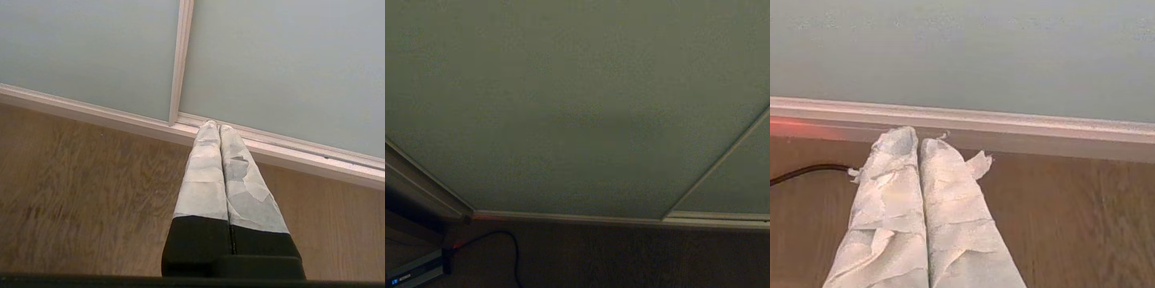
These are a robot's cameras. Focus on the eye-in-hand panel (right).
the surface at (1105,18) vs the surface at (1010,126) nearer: surface at (1105,18)
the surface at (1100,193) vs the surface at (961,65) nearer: surface at (961,65)
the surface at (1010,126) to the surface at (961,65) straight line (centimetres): 15.4
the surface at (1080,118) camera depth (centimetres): 79.5
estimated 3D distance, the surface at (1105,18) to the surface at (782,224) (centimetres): 49.2
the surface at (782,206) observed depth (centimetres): 72.7
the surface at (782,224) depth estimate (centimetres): 71.5
